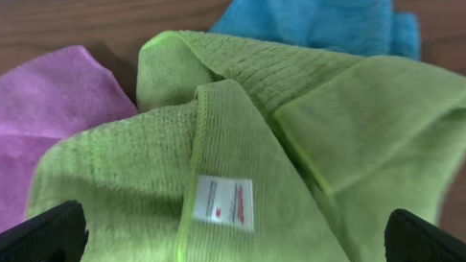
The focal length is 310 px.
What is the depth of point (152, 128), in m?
0.164
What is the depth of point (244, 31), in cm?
24.9
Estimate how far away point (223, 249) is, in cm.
14.4
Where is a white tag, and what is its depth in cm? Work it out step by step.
Position in the image: (224, 194)
Opposite edges: (195, 200), (252, 205)
Size in pixels = √((252 - 195)² + (205 - 200)²) = 57 px
Real size ≈ 2.7 cm
Distance = focal length · real size / size in pixels = 310 · 2.7 / 57 = 14.7 cm
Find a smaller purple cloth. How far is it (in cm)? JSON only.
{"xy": [58, 95], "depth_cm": 20.5}
